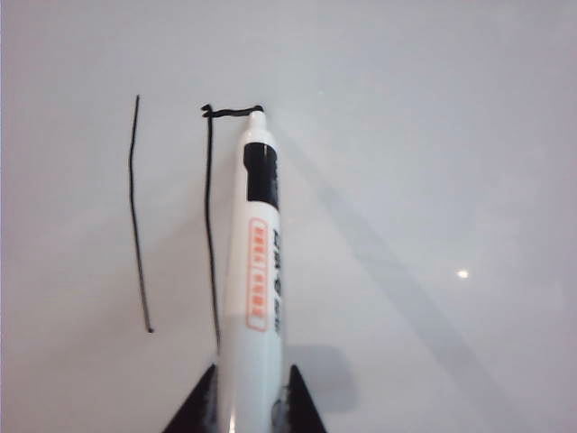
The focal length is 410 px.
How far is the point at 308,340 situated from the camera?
0.20 metres

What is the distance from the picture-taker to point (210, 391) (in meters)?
0.09

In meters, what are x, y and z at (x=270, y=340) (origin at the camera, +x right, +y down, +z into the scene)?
(-0.005, 0.029, 0.095)

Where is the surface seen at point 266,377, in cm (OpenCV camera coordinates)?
(-0.6, 3.5, 8.8)

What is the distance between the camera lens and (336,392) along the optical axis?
0.676 feet

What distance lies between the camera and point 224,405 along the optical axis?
0.08m

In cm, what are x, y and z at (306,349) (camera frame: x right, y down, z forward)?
(0.6, 6.6, 20.2)

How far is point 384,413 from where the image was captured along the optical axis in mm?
202

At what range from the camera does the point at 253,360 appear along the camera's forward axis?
9.0 cm

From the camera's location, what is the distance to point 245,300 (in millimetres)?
102

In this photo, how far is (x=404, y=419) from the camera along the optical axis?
200mm

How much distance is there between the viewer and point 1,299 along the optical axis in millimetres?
257
